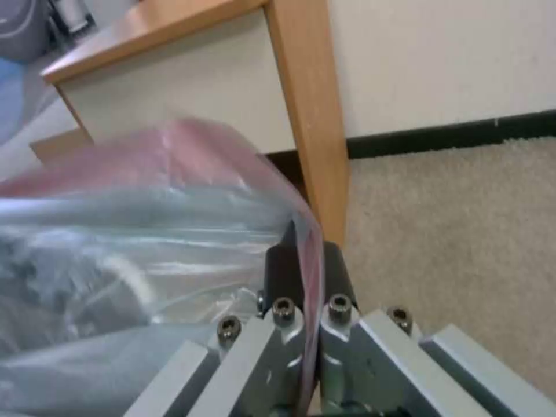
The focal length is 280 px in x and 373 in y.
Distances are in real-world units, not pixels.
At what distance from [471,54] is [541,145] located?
0.239 metres

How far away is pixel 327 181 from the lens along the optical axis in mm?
522

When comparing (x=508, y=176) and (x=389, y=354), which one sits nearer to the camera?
(x=389, y=354)

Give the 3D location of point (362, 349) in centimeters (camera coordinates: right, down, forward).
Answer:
(2.4, 3.0, 8.1)

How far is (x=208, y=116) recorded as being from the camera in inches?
16.53

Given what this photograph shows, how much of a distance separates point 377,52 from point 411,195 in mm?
264

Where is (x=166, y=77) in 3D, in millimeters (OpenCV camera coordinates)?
(-156, -140, 393)

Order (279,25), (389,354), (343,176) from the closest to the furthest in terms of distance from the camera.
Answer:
(389,354) < (279,25) < (343,176)

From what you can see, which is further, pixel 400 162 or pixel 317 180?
pixel 400 162

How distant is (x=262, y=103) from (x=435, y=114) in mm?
527

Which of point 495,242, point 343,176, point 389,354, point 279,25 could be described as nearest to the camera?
point 389,354

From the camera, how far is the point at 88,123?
47.2 cm

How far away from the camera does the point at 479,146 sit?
2.302 ft

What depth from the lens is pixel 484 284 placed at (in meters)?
0.513

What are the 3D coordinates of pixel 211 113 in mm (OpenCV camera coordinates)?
(-98, -108, 416)

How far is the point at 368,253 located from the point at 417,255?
0.325 feet

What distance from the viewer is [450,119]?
0.701 meters

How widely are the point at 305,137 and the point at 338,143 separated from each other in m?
0.257

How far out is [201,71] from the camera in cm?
37.7

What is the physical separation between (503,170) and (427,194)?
0.168m

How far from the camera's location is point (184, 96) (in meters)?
0.407

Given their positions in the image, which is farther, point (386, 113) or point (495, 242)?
point (386, 113)

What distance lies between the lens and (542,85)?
614mm
